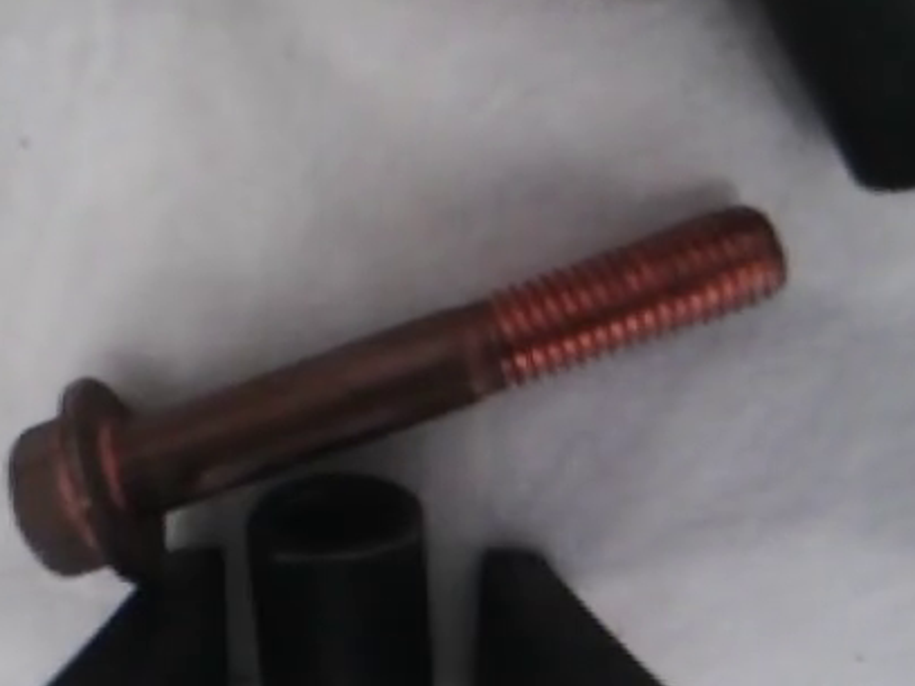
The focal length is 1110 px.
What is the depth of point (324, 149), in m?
0.103
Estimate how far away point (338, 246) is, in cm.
10.6
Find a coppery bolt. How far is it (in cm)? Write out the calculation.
Pixel: (97, 475)
Endpoints: (18, 523), (640, 240)
Size in pixels = sqrt((640 - 18)^2 + (523 - 240)^2) = 683 px
True size: about 6.0 cm
Depth = focal length * true size / size in pixels = 1110 * 6.0 / 683 = 9.8 cm
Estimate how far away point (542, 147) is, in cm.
10.2
